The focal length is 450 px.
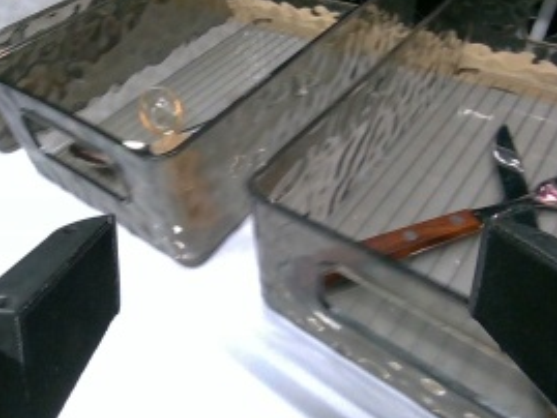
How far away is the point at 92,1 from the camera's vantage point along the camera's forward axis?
0.998ft

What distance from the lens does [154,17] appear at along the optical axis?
1.072 ft

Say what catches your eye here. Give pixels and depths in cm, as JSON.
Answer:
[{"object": "fork", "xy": [495, 207], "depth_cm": 24.7}]

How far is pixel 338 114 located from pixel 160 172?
0.081 meters

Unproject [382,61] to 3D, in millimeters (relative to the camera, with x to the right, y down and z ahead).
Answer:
(51, -73, 224)

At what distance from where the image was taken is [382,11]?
0.287m

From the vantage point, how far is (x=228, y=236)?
0.805ft

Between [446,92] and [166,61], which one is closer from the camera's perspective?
[446,92]

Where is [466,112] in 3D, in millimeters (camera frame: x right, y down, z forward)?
(127, -65, 311)

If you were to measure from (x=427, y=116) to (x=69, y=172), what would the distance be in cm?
23.1

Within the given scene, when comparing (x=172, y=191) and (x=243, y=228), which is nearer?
(x=172, y=191)

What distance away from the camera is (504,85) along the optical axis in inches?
13.05

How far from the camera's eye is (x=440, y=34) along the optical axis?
0.273m

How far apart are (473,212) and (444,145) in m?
0.063

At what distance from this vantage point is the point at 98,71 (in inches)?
12.05

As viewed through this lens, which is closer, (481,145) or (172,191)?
(172,191)

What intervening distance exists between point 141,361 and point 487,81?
0.984ft

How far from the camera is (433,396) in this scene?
0.556 feet
